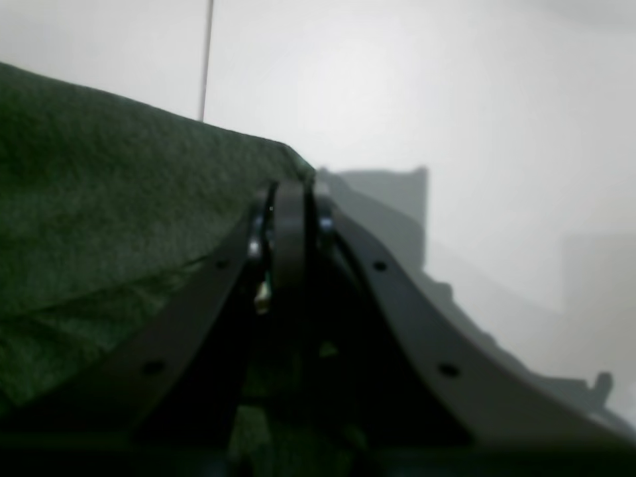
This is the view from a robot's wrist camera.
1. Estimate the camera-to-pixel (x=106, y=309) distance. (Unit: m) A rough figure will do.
Approx. 0.13 metres
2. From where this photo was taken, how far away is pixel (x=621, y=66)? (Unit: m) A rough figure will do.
Approx. 0.10 metres
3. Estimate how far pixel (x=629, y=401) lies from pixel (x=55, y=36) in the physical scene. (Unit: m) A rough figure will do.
Approx. 0.23 metres
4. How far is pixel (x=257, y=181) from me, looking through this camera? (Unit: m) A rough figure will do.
Approx. 0.11 metres
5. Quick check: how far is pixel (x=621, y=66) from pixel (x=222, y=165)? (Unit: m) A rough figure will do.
Approx. 0.12 metres
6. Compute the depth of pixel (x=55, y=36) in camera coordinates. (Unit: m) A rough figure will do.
Approx. 0.11 metres
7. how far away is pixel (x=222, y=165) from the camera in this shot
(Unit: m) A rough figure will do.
Approx. 0.11 metres
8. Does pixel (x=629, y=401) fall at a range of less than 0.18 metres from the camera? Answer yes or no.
Yes
